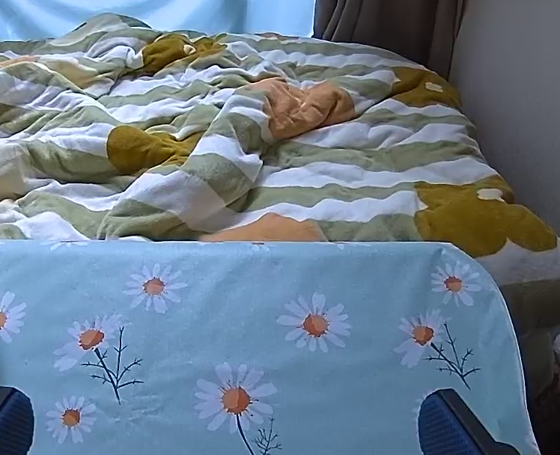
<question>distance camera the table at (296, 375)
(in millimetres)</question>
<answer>352 millimetres</answer>
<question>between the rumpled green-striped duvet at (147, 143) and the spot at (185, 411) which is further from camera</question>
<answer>the rumpled green-striped duvet at (147, 143)</answer>
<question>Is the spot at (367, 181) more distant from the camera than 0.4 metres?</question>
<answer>yes</answer>
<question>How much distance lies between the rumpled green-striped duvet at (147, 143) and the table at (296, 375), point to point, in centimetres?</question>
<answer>56.6 centimetres</answer>
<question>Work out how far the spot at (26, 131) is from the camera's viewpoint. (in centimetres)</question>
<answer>84.8 centimetres</answer>
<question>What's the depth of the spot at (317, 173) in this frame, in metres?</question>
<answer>0.840 metres</answer>
